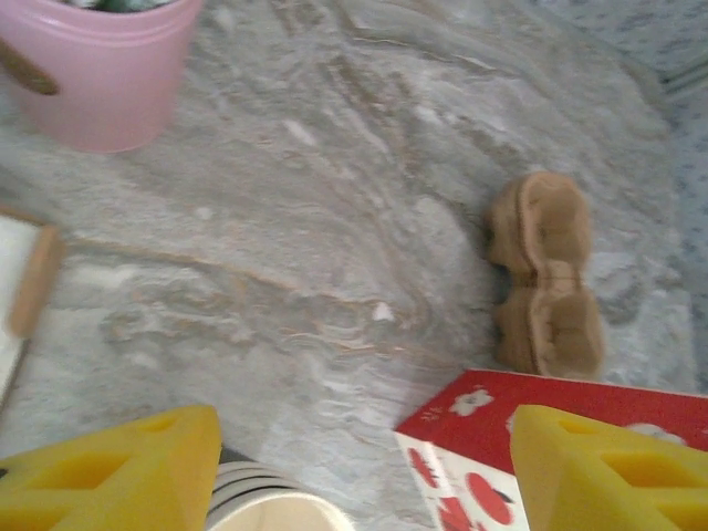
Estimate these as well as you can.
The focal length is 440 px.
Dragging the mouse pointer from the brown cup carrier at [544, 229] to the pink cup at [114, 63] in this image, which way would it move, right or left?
Left.
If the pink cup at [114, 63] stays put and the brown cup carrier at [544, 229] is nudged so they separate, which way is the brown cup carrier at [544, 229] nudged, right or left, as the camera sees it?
Right.
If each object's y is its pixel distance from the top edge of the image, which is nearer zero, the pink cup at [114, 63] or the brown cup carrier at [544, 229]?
The pink cup.
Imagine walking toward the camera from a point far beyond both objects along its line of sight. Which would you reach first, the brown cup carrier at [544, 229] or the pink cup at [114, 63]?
The brown cup carrier.
